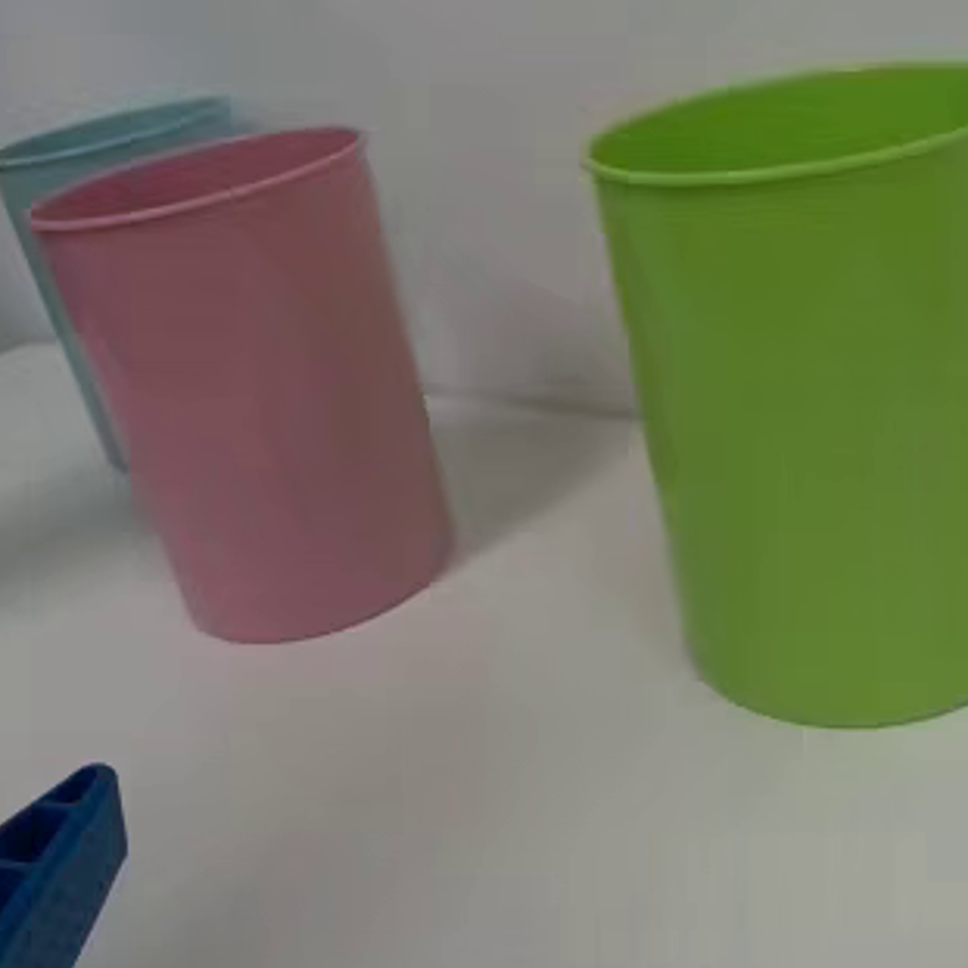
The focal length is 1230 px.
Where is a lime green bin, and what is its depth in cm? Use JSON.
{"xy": [829, 387], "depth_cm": 38.8}
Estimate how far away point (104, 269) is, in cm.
50.8
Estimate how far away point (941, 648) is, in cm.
44.5
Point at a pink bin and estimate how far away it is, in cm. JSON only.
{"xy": [256, 387], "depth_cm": 53.8}
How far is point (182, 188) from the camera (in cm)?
64.1
